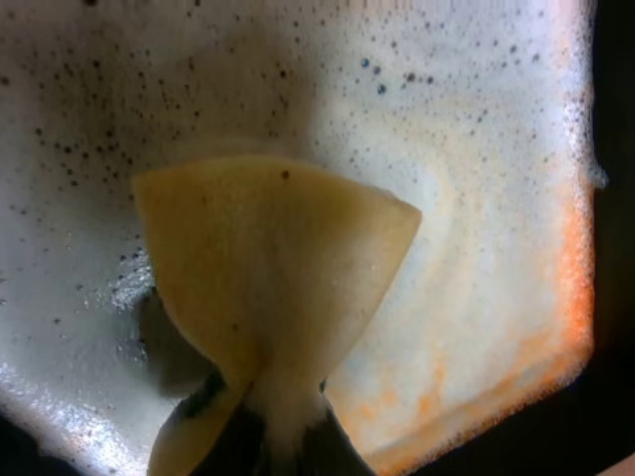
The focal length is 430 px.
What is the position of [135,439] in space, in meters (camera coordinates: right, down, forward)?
(-0.055, 0.061, 0.124)

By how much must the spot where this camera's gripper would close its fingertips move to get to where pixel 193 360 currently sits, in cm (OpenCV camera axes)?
(-2.7, 0.0, 2.4)

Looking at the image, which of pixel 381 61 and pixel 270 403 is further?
pixel 381 61

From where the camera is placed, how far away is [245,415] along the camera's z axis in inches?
2.76

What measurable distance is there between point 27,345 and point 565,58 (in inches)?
5.97

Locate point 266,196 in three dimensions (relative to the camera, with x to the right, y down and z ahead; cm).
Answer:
(-1.1, -0.9, 8.8)

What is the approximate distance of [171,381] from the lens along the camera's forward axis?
0.119 metres

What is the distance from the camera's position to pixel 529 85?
115mm

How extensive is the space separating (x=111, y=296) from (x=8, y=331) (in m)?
0.024

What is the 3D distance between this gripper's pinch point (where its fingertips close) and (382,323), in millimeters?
53

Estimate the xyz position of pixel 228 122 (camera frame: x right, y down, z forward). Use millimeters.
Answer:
(-20, -25, 92)

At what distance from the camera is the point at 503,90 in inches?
4.45

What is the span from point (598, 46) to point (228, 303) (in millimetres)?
109

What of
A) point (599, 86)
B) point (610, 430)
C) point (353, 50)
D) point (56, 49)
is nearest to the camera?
point (56, 49)

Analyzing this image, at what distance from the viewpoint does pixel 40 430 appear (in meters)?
0.109

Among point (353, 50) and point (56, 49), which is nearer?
point (56, 49)

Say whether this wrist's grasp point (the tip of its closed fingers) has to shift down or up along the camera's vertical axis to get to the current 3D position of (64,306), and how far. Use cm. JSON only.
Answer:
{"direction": "up", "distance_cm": 1.8}

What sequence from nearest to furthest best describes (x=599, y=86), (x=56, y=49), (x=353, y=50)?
(x=56, y=49) → (x=353, y=50) → (x=599, y=86)

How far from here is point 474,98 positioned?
0.111m

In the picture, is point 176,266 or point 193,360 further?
point 193,360

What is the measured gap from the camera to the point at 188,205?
0.088 m

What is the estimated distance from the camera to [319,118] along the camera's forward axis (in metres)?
0.099

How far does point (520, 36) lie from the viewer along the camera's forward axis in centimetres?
10.7

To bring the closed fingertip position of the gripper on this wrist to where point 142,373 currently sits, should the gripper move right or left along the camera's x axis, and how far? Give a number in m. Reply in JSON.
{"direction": "left", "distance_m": 0.040}

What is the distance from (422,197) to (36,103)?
0.308ft

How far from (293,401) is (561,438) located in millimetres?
145
